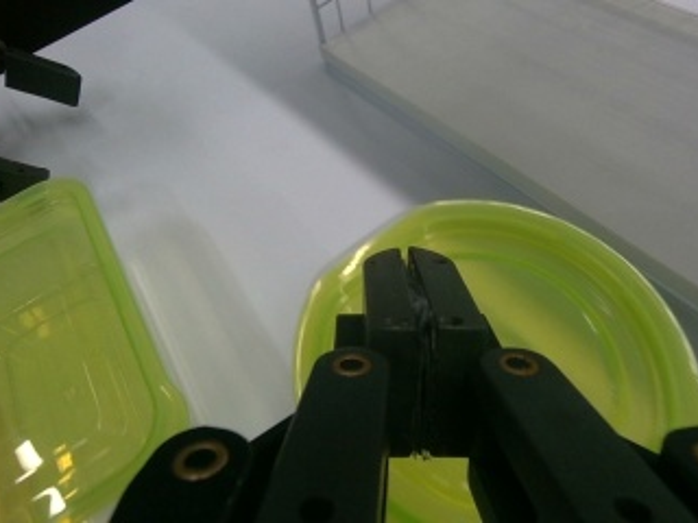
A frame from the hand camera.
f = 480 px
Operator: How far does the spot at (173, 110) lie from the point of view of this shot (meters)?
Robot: approx. 0.310 m
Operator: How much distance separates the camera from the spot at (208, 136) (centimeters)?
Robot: approx. 29.1 cm
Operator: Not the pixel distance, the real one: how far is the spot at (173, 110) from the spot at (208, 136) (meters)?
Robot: approx. 0.041 m
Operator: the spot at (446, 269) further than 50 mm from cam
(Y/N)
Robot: Y
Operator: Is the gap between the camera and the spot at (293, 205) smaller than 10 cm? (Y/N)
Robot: N
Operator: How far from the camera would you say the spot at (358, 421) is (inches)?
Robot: approx. 2.4 in
